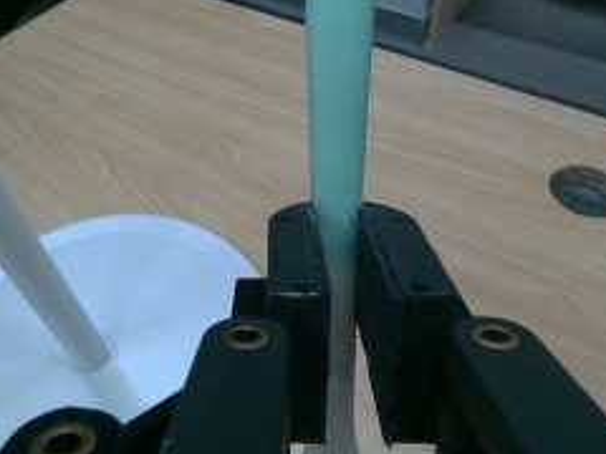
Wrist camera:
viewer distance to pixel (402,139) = 421 mm.
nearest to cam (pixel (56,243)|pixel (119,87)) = Pixel (56,243).
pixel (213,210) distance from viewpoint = 383 mm.
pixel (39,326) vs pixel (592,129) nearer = Pixel (39,326).
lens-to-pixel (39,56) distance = 519 mm.
